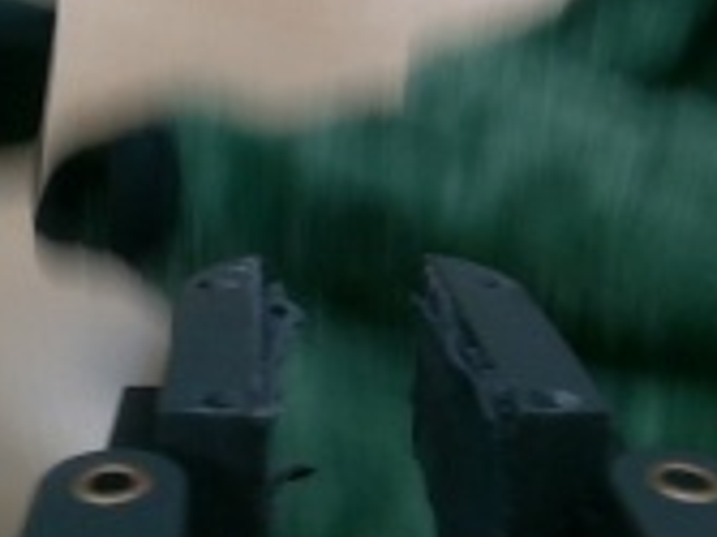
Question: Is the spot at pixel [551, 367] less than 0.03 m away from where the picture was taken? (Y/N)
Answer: N.

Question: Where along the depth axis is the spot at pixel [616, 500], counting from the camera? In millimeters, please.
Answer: 70 mm.

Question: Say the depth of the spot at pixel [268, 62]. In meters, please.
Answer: 0.265 m.

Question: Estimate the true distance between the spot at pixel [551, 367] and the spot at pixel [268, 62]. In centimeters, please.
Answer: 20.1 cm.

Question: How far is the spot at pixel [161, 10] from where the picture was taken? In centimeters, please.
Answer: 28.8 cm.

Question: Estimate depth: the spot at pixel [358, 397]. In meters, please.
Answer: 0.168 m.

